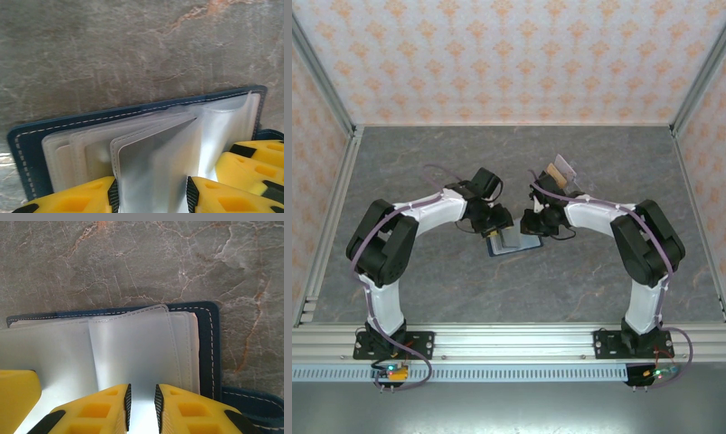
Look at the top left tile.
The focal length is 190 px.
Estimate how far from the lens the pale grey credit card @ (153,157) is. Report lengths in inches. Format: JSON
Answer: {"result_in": 4.0}
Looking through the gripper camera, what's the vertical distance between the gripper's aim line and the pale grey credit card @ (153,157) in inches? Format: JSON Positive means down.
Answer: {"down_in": -0.3}
